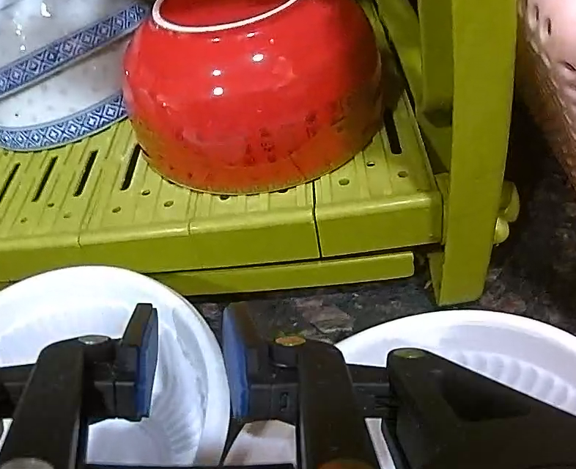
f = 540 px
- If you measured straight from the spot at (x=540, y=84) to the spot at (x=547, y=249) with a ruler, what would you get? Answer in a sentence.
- The spot at (x=540, y=84) and the spot at (x=547, y=249) are 97 mm apart.
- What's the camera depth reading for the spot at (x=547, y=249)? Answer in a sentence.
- The camera is separated from the spot at (x=547, y=249) by 242 mm.
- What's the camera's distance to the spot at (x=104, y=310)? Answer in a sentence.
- The depth of the spot at (x=104, y=310) is 179 mm.
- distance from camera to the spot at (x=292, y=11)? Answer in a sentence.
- Looking through the camera, the spot at (x=292, y=11) is about 193 mm away.
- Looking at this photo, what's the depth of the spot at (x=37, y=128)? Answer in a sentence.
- The distance between the lens and the spot at (x=37, y=128) is 261 mm.
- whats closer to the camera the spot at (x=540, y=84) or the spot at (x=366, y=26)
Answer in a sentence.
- Of the spot at (x=540, y=84) and the spot at (x=366, y=26), the camera is closer to the spot at (x=540, y=84).
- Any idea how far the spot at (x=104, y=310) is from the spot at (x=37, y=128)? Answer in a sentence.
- The 3D distance between the spot at (x=104, y=310) and the spot at (x=37, y=128) comes to 135 mm.
